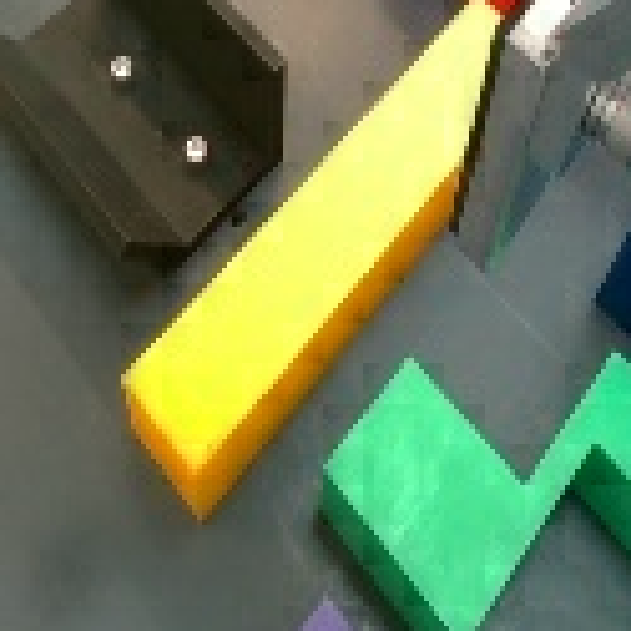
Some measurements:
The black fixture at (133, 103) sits 13.8 inches from the camera.
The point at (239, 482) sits 11.7 inches from the camera.
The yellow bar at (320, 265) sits 11.4 inches from the camera.
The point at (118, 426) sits 11.8 inches from the camera.
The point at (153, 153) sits 13.4 inches from the camera.
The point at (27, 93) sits 12.6 inches from the camera.
